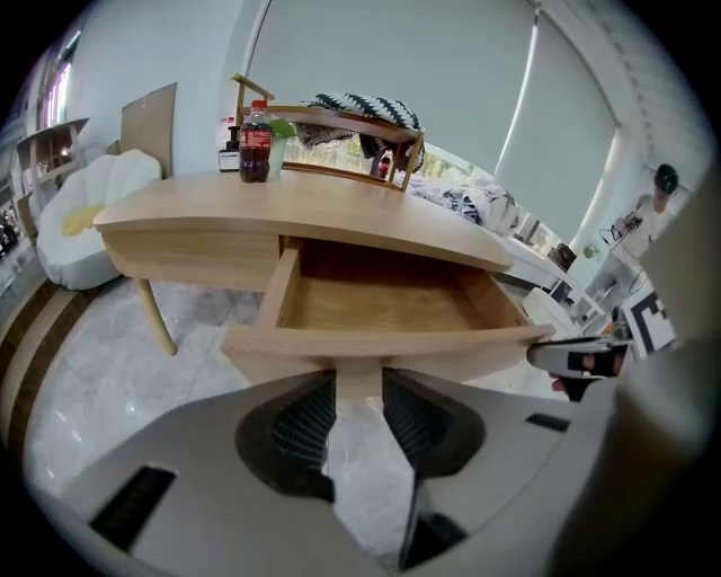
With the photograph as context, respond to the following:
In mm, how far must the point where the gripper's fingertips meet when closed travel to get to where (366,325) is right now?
99

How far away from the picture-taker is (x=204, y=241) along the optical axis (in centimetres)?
17.4

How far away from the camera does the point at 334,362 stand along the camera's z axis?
0.098 m

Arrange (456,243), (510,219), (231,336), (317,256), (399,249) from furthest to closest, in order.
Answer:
1. (510,219)
2. (317,256)
3. (456,243)
4. (399,249)
5. (231,336)

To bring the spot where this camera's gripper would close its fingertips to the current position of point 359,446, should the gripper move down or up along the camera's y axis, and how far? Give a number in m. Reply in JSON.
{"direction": "down", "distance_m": 0.353}

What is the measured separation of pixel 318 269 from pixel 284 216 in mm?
119

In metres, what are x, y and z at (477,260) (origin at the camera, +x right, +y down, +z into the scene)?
(0.170, -0.041, 0.218)

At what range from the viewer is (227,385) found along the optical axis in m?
0.365

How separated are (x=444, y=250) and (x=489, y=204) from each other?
1137 millimetres

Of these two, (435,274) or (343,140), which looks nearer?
(435,274)

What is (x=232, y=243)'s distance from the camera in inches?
7.38

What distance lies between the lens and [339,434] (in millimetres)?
359

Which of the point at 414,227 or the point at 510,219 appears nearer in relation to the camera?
the point at 414,227

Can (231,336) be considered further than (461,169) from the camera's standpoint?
No

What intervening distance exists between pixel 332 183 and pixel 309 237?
0.322m

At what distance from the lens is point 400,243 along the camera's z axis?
189mm

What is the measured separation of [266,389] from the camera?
0.226ft

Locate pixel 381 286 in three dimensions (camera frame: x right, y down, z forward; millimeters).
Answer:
(35, -4, 281)

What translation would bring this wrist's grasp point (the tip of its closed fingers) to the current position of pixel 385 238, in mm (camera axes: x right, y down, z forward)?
(20, -109, 72)

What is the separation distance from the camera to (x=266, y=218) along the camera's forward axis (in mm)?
154

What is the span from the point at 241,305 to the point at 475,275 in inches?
29.19

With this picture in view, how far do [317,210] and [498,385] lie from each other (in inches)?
36.00

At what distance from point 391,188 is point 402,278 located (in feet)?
1.515

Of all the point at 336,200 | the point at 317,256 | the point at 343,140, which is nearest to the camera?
the point at 336,200

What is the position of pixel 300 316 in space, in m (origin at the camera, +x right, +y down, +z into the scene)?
(-0.071, 0.032, 0.195)

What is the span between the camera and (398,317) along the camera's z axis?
23.9cm

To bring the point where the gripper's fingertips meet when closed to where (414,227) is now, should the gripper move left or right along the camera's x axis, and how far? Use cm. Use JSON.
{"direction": "right", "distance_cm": 7.2}
